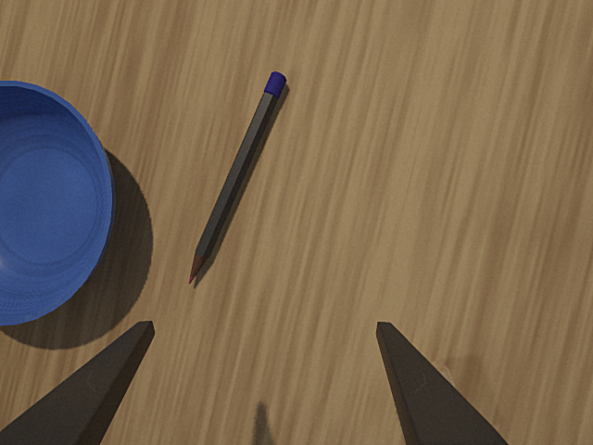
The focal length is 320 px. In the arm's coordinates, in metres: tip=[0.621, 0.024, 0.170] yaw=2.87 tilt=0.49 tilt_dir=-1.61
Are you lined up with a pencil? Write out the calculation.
Pencil: at (238, 171)
Where the gripper would land: (297, 284)
Offset right in the image ≈ -0.031 m
Offset up in the image ≈ 0.064 m
Image right, in the arm's axes = (cos(yaw), sin(yaw)) = (cos(2.87), sin(2.87)) = (-0.963, 0.268)
Image up, in the arm's axes = (-sin(yaw), cos(yaw)) = (-0.268, -0.963)
Move = offset right × image right + offset up × image up = -0.031 × (-0.963, 0.268) + 0.064 × (-0.268, -0.963) = (0.013, -0.070) m
Target = tip + move = (0.621, 0.024) + (0.013, -0.070) = (0.634, -0.046) m
Length of the move = √(0.013² + (-0.070)²) = 0.071 m
Lined up (within 0.02 m)? 0.071 ≥ 0.02, so no
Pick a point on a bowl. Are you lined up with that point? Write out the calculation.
Bowl: at (48, 201)
Where the gripper would land: (297, 284)
Offset right in the image ≈ -0.155 m
Offset up in the image ≈ 0.048 m
Image right, in the arm's axes = (cos(yaw), sin(yaw)) = (cos(2.87), sin(2.87)) = (-0.963, 0.268)
Image up, in the arm's axes = (-sin(yaw), cos(yaw)) = (-0.268, -0.963)
Move = offset right × image right + offset up × image up = -0.155 × (-0.963, 0.268) + 0.048 × (-0.268, -0.963) = (0.136, -0.088) m
Target = tip + move = (0.621, 0.024) + (0.136, -0.088) = (0.757, -0.064) m
Length of the move = √(0.136² + (-0.088)²) = 0.162 m
Lined up (within 0.02 m)? 0.162 ≥ 0.02, so no
